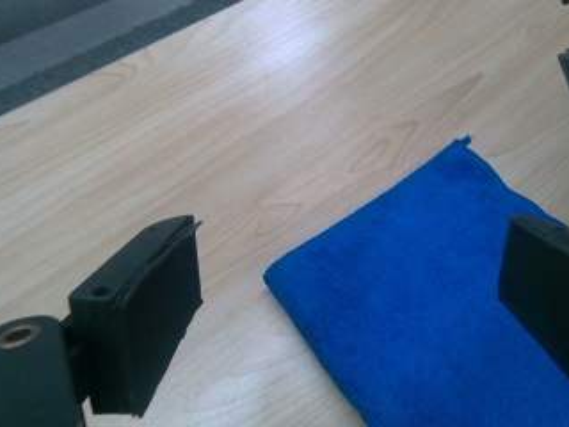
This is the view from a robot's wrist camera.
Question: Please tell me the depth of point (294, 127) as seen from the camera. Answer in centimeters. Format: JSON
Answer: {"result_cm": 25.6}

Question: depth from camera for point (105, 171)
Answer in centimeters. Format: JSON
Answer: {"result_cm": 24.7}

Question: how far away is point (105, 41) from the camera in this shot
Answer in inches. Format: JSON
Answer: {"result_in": 48.3}

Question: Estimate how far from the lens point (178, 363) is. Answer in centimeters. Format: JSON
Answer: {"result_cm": 18.7}

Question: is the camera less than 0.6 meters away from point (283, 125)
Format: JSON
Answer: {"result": true}

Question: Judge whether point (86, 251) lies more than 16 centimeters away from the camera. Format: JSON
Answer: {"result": true}

